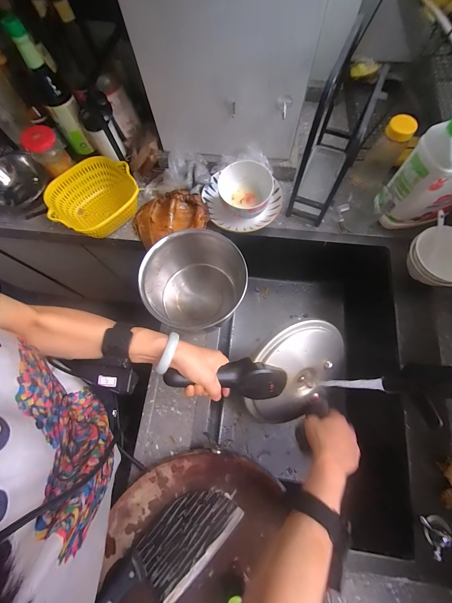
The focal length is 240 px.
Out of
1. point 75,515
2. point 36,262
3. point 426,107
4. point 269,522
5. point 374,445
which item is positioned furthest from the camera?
point 36,262

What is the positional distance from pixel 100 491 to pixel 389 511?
0.472 meters

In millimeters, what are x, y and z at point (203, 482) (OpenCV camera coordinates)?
(-36, 284, 383)

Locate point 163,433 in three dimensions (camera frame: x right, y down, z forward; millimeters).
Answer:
(-115, 244, 448)

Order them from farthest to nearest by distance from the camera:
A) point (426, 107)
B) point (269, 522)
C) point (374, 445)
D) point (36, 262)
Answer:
1. point (36, 262)
2. point (426, 107)
3. point (374, 445)
4. point (269, 522)

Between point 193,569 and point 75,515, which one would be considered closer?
point 75,515

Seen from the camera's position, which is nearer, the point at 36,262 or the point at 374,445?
the point at 374,445

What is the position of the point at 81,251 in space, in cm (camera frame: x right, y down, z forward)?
(-48.0, -16.6, 80.8)

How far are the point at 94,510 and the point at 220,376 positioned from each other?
209 mm

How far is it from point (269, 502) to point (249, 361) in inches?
8.16

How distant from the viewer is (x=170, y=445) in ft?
1.442

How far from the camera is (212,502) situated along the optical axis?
0.372m

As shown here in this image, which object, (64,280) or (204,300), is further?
(64,280)

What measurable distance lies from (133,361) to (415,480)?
1.725 ft

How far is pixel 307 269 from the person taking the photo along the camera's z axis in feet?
2.296

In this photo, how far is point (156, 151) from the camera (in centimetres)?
56.6

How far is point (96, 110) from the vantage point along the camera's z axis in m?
0.512

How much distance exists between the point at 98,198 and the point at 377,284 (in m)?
0.745

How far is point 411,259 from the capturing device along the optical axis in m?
0.480

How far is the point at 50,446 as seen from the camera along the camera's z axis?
0.725ft

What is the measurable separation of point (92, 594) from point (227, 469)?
0.701ft

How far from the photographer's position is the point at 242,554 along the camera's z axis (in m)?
0.358

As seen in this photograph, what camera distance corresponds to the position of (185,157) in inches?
22.92
